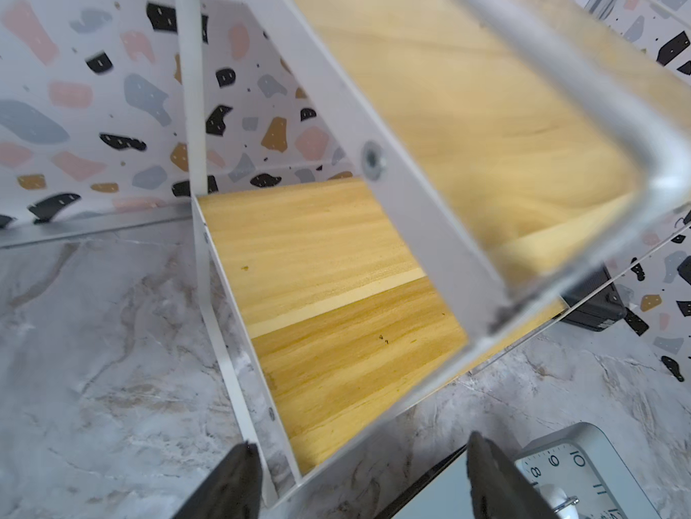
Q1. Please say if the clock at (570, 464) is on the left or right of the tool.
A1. right

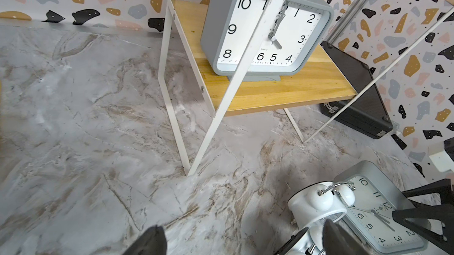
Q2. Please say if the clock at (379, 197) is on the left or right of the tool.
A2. right

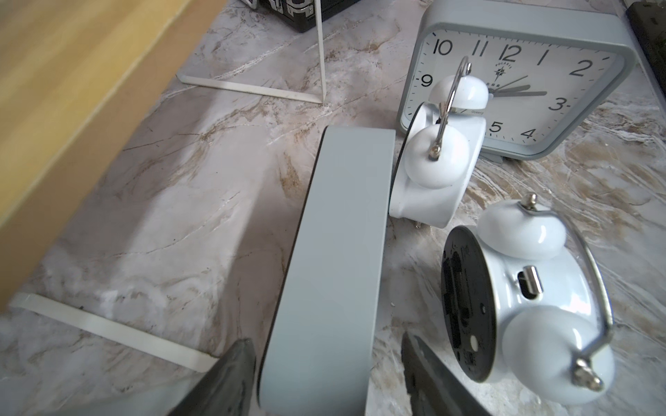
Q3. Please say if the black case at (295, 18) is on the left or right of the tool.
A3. left

